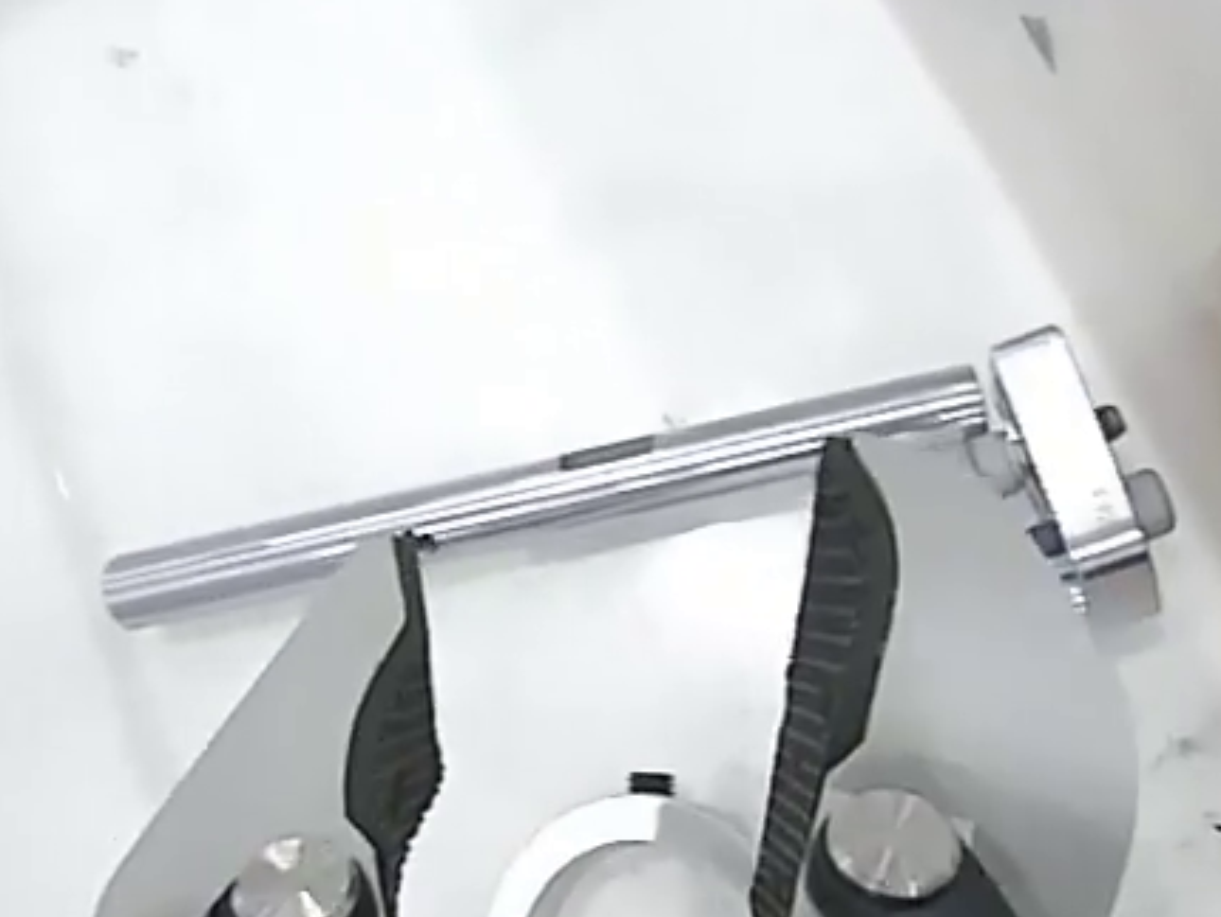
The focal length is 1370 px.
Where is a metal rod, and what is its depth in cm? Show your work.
Pixel: (663, 469)
Edges: (103, 595), (987, 394)
Size in pixels = sqrt((987 - 103)^2 + (595 - 394)^2) = 907 px
Physical size: about 16.3 cm
Distance from the camera = focal length * physical size / size in pixels = 1370 * 16.3 / 907 = 24.6 cm
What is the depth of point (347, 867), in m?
0.089
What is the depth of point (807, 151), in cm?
23.9
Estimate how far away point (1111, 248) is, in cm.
22.0
